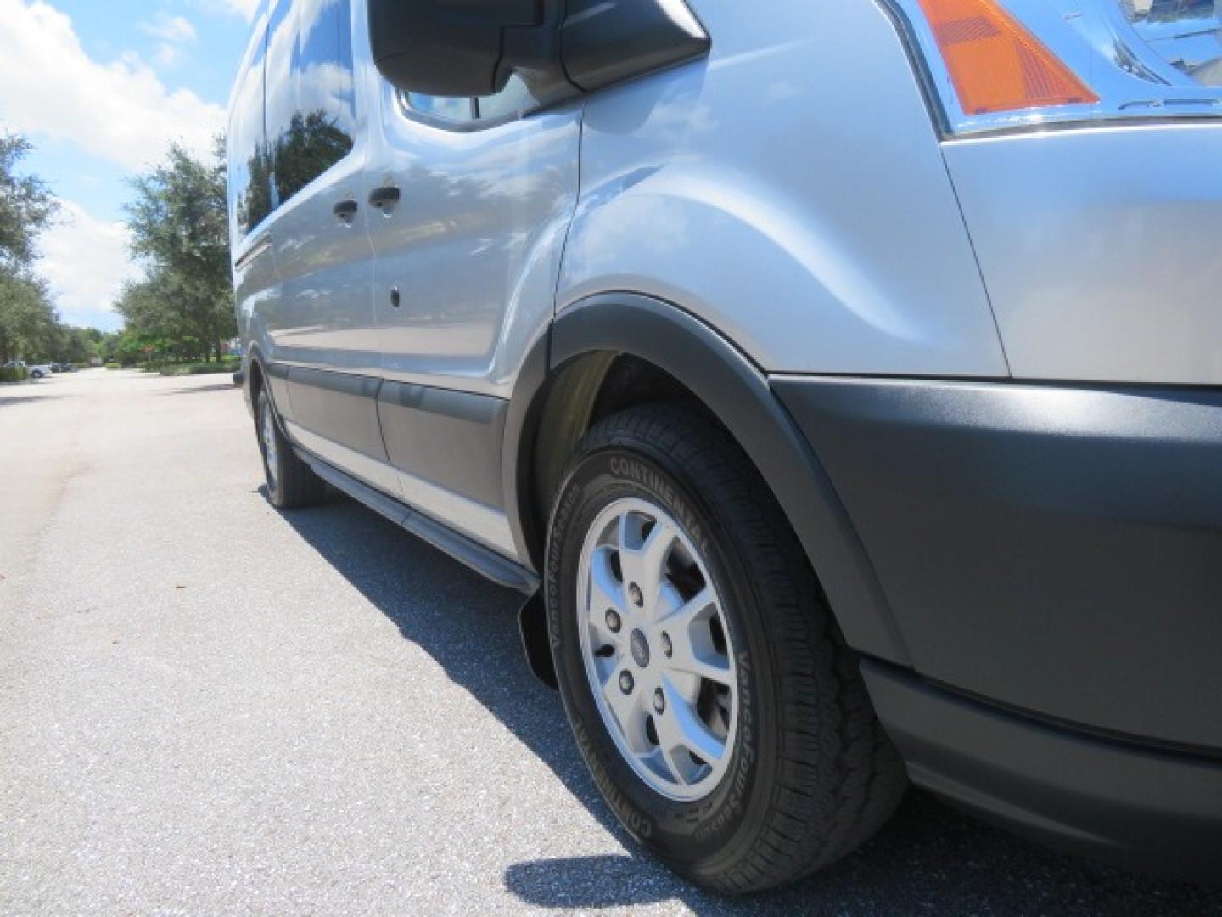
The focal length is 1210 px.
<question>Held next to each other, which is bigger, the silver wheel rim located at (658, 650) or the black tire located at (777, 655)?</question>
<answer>The black tire.</answer>
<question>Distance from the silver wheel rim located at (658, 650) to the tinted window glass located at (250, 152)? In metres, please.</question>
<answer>3.11 m.</answer>
